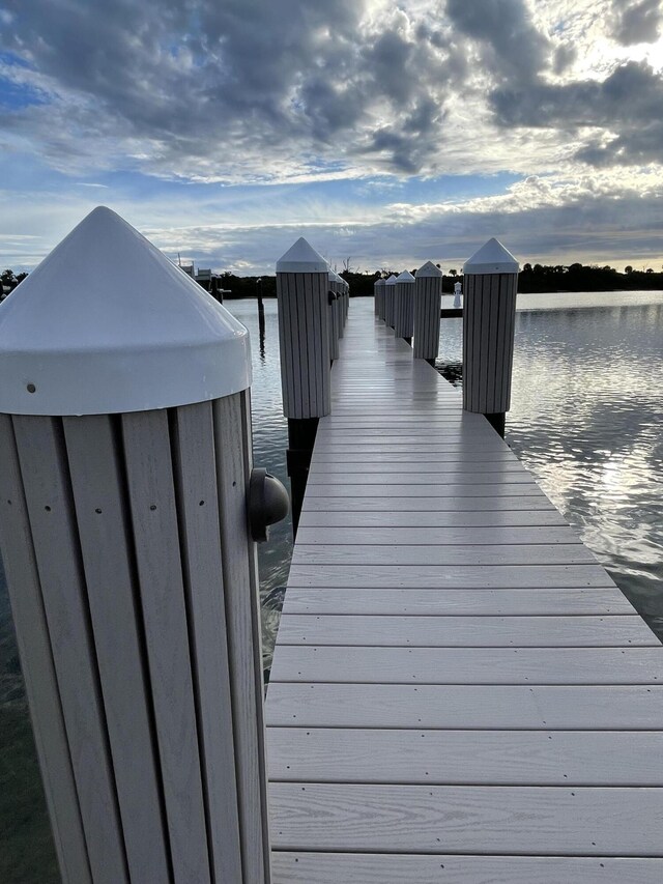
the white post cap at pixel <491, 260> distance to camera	4.93 meters
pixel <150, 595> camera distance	1.66 meters
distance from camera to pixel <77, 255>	1.66 meters
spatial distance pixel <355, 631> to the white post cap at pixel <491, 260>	3.10 meters
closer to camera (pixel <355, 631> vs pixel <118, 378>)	pixel <118, 378>
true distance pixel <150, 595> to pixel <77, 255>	0.79 meters
